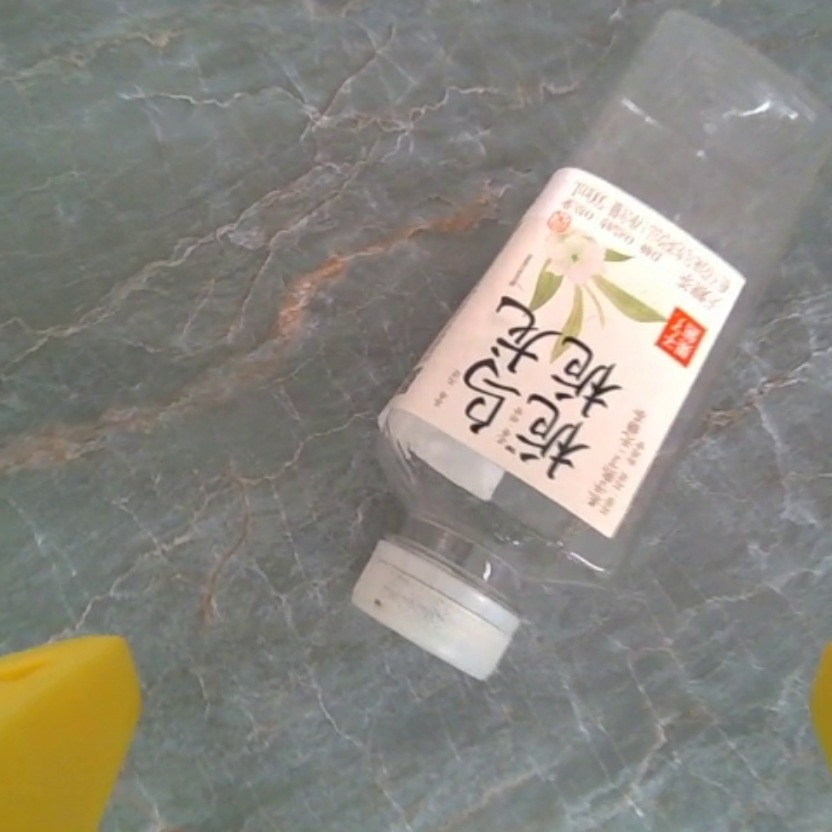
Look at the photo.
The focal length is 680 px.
<question>Figure out the distance from the fingertips to the paper label @ <564, 368>. Reply in plain English.</question>
<answer>My estimate: 8.7 cm.</answer>
<question>Tell me if the tool tip is pointed at the larger white-labelled bottle @ <548, 411> with no more than 0.73 cm of miss.</question>
<answer>No</answer>
<question>Moving forward 12 cm along where it's aimed, does the hand stay short of the larger white-labelled bottle @ <548, 411>?</question>
<answer>No</answer>
